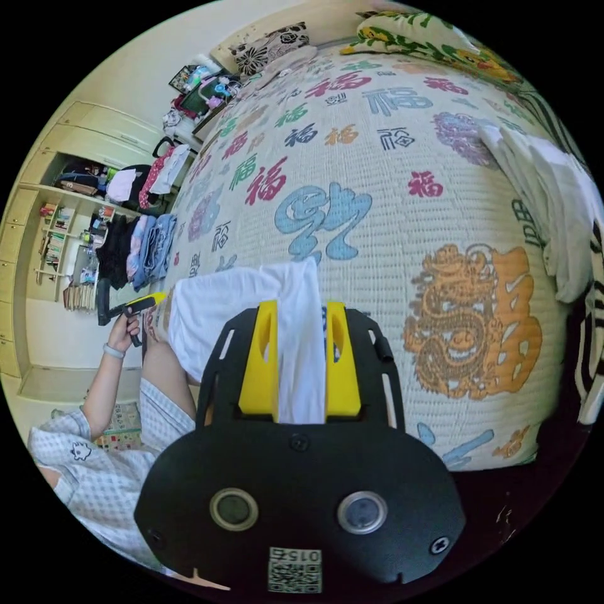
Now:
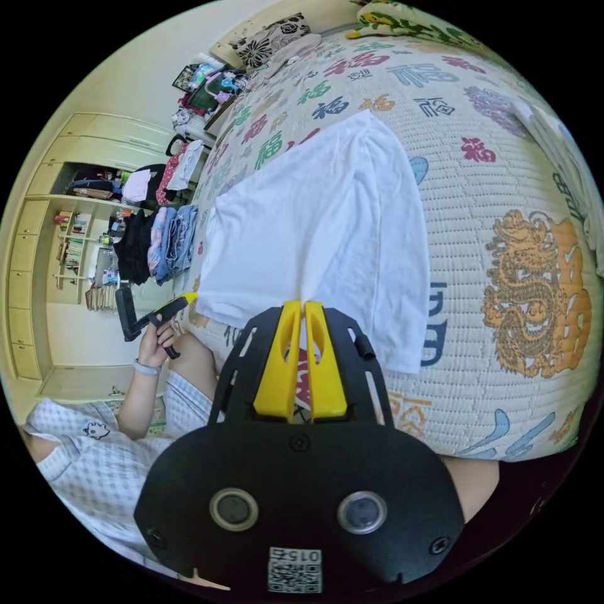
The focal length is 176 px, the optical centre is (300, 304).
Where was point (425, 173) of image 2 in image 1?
[367, 211]
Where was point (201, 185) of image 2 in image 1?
[182, 193]
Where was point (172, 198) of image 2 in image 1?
[154, 201]
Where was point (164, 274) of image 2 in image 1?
[141, 281]
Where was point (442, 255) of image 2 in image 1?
[370, 287]
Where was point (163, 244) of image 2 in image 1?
[141, 252]
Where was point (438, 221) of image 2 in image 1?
[370, 256]
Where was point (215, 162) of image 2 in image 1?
[197, 172]
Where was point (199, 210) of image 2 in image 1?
[178, 220]
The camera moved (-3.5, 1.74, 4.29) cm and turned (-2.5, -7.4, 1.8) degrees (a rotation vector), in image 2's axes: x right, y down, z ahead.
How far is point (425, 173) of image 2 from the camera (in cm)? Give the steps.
Match in image 1: (367, 211)
Lens distortion: too large to triangulate
Estimated depth ~ 13.4 cm
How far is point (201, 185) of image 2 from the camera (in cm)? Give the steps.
Match in image 1: (182, 193)
Lens distortion: too large to triangulate
Estimated depth ~ 64.1 cm
